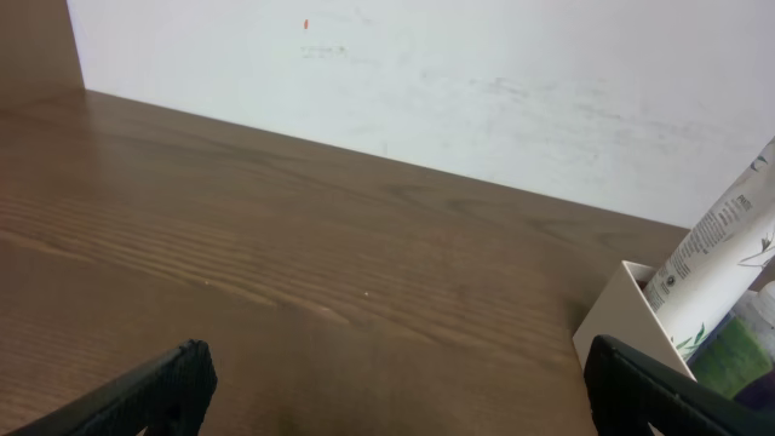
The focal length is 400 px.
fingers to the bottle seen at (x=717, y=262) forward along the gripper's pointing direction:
0.134 meters
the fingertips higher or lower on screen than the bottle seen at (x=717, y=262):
lower
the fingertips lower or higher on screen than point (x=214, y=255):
lower
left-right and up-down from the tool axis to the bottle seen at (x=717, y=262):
right 0.202 meters, then down 0.057 meters
